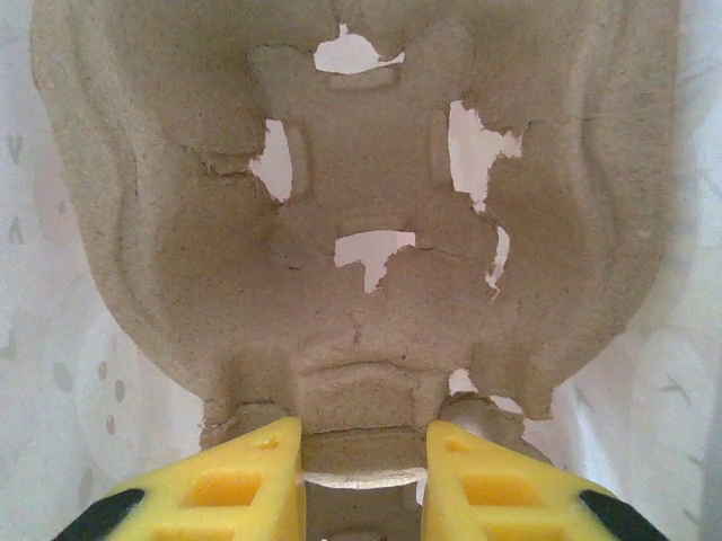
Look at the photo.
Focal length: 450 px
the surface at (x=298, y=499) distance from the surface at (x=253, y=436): 14 millimeters.
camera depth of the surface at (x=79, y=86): 72 millimeters.
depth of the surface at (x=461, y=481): 68 millimeters.
